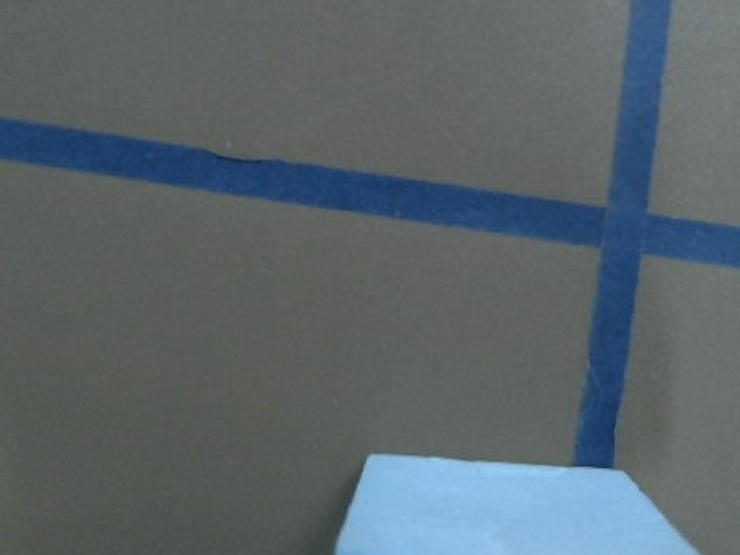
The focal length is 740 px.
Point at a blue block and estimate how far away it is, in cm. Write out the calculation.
Position in the image: (451, 544)
Endpoints: (338, 542), (686, 542)
Span in pixels = 686 - 338 = 348 px
Real span ~ 6.1 cm
Distance = focal length * real span / span in pixels = 740 * 6.1 / 348 = 13.0 cm
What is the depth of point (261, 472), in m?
0.178
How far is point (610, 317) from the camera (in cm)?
18.0
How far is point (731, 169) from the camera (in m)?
0.181
